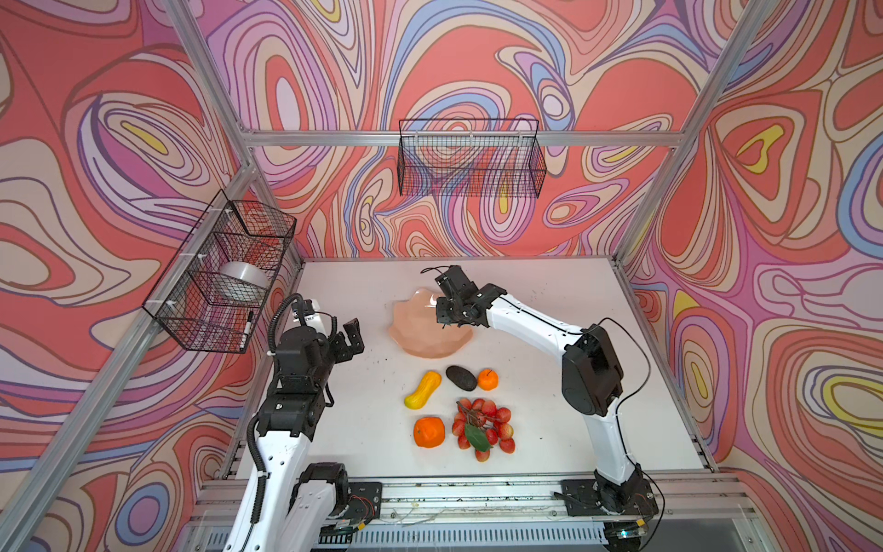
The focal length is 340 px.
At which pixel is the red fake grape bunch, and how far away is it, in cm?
(478, 424), 81.6 cm
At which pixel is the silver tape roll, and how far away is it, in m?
(252, 273), 0.756 m
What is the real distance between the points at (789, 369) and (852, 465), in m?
0.168
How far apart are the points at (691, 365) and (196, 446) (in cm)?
124.7
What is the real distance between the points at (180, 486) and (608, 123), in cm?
134.7
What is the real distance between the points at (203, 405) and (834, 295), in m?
1.276
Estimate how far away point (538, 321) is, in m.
0.600
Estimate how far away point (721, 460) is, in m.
0.829
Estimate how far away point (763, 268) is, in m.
0.709
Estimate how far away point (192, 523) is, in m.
0.723
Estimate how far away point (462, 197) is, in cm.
110.8
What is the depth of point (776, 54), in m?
0.691
